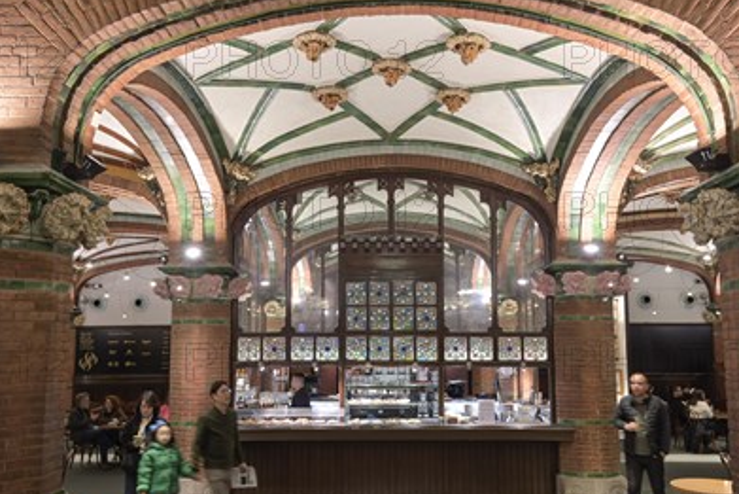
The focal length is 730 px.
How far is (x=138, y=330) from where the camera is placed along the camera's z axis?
20351mm

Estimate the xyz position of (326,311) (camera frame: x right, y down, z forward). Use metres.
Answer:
(-0.58, 0.86, 9.76)

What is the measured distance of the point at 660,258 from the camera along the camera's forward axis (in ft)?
60.5

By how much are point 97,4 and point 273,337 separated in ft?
18.1

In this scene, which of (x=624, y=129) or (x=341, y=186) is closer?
(x=624, y=129)

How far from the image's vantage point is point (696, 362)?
753 inches

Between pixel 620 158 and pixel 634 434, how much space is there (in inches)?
126

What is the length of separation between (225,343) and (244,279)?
0.86 metres

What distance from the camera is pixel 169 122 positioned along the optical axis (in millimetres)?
8184

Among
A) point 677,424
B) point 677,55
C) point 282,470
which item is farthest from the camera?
point 677,424

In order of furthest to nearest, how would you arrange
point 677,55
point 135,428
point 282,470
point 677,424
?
point 677,424 > point 282,470 > point 135,428 > point 677,55

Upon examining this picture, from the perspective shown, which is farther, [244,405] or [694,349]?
[694,349]

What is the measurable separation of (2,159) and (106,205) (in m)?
0.85

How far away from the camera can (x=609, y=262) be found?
29.4 feet

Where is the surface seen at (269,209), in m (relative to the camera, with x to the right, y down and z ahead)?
(-1.40, -0.52, 10.26)

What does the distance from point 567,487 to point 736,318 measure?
4.50 metres

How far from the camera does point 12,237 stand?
461 centimetres

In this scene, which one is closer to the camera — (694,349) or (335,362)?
(335,362)

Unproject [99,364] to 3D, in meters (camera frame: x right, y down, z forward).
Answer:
(-7.42, 3.22, 20.04)

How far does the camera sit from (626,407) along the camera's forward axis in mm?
7552

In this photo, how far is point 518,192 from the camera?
9.79 meters

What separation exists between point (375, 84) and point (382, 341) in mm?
3333

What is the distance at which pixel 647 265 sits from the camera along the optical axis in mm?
19579
